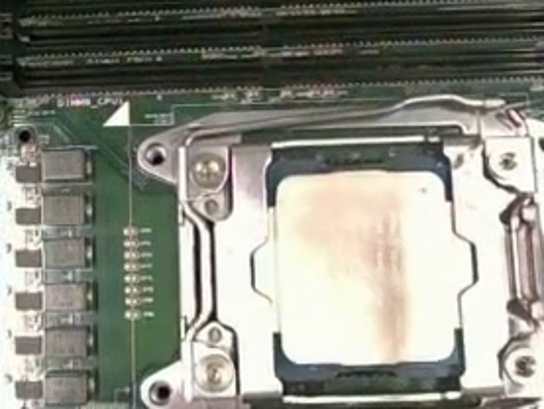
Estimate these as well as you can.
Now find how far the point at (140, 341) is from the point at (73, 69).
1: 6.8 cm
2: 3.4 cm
1

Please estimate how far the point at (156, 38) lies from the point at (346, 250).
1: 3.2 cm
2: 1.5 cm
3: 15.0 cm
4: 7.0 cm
4

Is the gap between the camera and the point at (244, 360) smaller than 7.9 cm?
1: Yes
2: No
2

